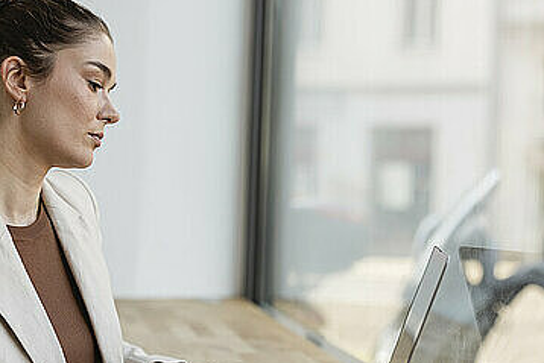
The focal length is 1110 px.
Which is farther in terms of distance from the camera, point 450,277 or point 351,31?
point 351,31

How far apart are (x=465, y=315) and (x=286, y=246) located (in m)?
1.16

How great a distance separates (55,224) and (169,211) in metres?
1.28

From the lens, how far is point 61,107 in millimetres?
1682

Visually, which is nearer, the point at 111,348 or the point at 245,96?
the point at 111,348

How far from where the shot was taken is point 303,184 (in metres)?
2.77

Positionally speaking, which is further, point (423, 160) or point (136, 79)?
point (136, 79)

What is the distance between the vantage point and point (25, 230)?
5.52 ft

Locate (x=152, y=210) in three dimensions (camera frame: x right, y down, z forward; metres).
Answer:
(-0.32, 0.08, 3.00)

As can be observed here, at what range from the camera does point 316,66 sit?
2.65 metres

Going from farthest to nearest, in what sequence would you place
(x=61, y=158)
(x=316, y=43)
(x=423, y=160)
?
(x=316, y=43), (x=423, y=160), (x=61, y=158)

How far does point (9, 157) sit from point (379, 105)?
2.90 ft

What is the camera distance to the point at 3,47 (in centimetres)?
168

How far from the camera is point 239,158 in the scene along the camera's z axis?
3088 mm

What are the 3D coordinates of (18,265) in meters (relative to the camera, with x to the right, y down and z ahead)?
(-0.36, 0.12, 1.55)

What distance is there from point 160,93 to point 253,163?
0.32 metres

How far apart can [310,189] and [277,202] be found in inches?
11.2

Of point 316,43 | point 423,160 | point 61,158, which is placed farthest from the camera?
point 316,43

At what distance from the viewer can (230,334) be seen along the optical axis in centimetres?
245

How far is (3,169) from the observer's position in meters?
1.65

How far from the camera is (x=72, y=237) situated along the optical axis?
68.7 inches

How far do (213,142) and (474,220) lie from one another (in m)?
1.38

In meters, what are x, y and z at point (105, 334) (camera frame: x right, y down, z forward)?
(-0.26, 0.24, 1.69)
